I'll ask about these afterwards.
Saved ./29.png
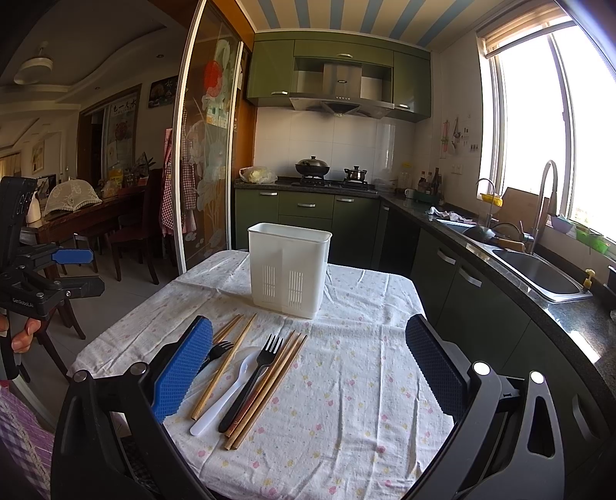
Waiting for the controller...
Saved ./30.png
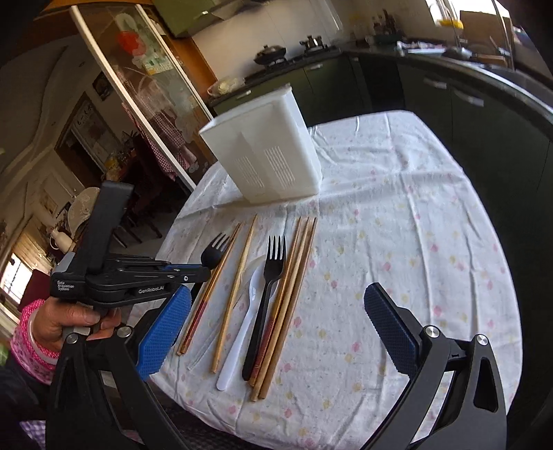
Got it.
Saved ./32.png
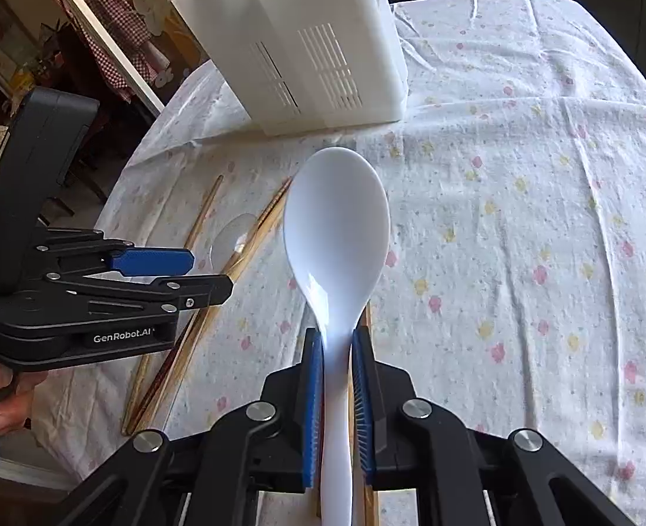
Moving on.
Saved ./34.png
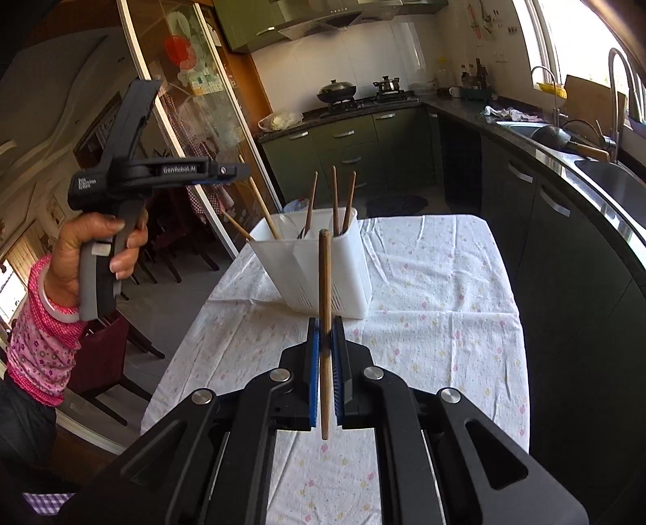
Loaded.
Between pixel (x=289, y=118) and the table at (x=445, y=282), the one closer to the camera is the table at (x=445, y=282).
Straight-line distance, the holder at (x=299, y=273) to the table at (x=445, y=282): 23.1 centimeters.
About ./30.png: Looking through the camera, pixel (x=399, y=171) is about 28.8 centimeters away.
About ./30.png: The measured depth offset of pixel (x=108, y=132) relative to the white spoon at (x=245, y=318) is 203.4 centimeters.
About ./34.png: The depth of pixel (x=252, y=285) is 51.3 centimeters.
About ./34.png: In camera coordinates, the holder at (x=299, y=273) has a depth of 33.0 centimeters.
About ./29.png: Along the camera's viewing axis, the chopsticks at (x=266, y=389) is 27.8 centimeters out.
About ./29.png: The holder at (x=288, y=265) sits 41.2 centimeters from the camera.
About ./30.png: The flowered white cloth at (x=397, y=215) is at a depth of 24.4 centimeters.
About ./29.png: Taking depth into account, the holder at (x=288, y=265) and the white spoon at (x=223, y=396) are 24.0 centimeters apart.
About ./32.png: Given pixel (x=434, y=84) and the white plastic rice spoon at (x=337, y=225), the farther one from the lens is pixel (x=434, y=84).
